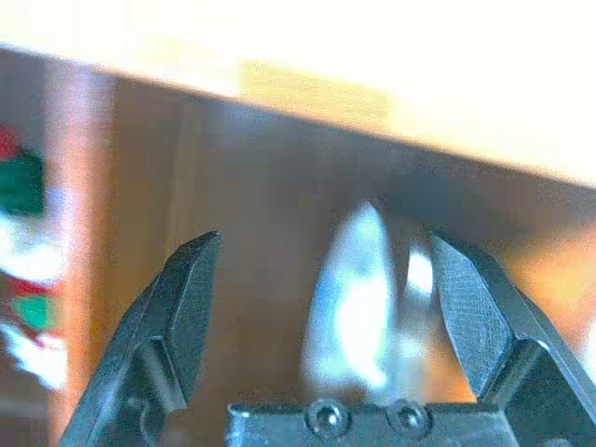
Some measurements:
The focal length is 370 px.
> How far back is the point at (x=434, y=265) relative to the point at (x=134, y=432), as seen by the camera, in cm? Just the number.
4.2
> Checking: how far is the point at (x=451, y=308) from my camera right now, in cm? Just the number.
9.7
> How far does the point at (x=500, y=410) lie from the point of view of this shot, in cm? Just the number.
6.2
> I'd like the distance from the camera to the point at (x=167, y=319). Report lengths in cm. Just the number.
7.1
